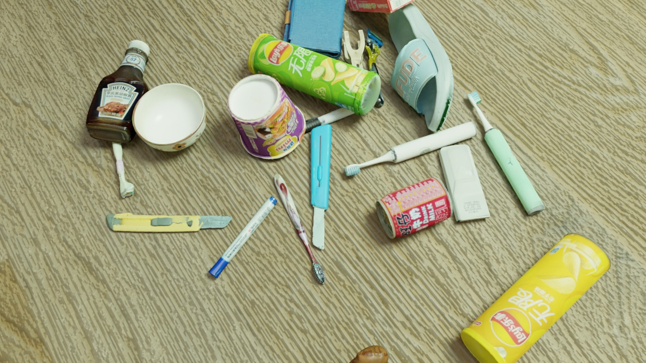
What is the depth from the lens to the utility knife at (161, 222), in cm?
70.7
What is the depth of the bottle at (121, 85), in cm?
77.5
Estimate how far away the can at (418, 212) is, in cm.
67.3
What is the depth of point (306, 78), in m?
0.718
